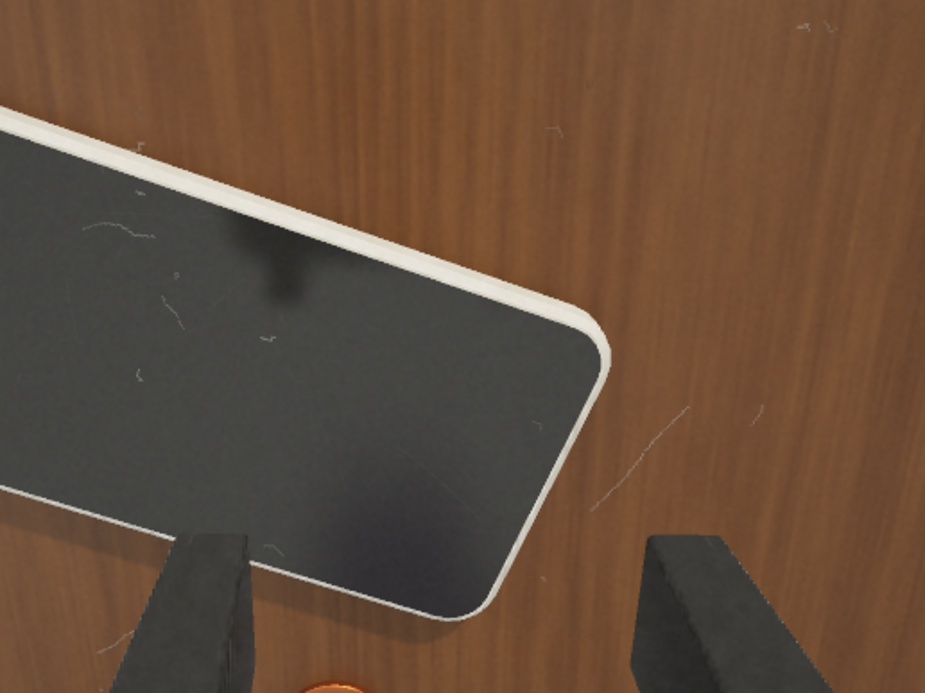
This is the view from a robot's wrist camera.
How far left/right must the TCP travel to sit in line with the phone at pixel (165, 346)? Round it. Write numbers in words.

left four centimetres

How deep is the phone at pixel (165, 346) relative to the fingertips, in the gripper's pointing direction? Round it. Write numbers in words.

seven centimetres

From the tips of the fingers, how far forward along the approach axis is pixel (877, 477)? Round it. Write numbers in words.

eight centimetres

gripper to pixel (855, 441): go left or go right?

right

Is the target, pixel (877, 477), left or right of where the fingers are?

right

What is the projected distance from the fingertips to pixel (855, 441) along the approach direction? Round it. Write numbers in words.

eight centimetres

